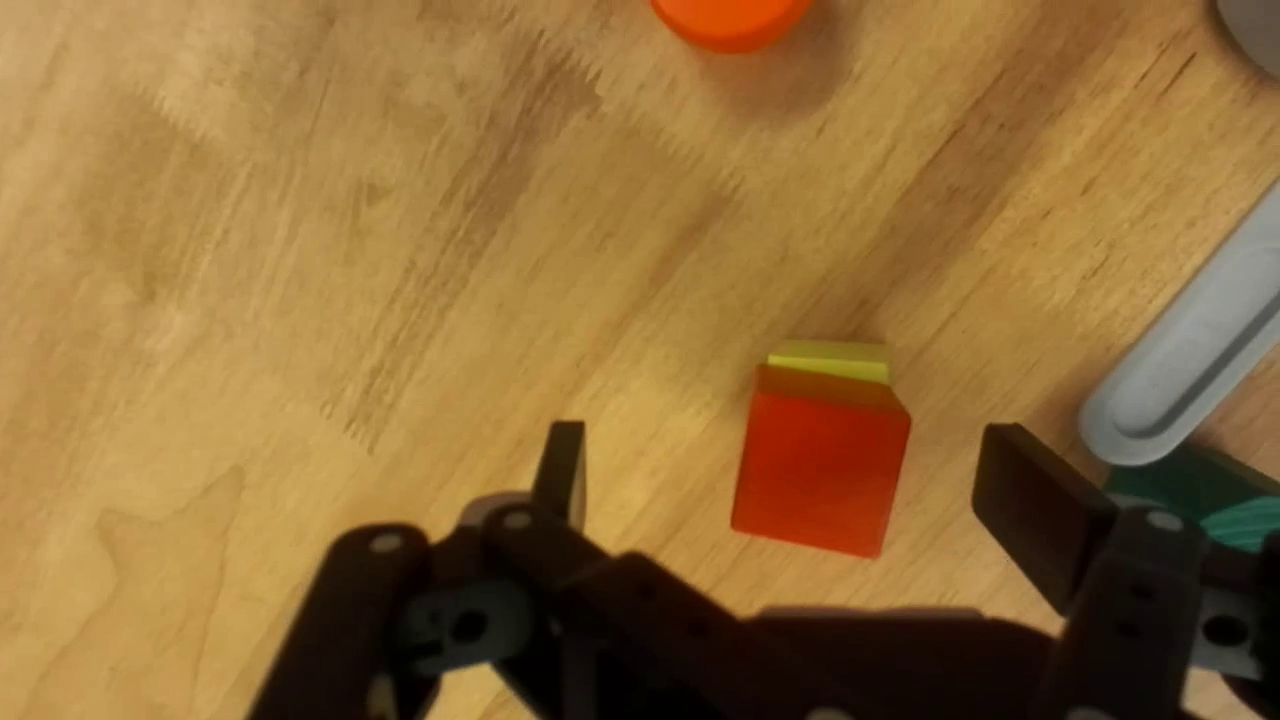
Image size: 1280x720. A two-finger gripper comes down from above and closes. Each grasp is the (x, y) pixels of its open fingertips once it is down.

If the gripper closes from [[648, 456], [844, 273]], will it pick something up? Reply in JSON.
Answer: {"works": false, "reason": "slips"}

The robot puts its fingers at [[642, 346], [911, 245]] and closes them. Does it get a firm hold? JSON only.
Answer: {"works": false, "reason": "slips"}

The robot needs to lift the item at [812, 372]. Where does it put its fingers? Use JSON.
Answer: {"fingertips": [[702, 407], [925, 448]]}

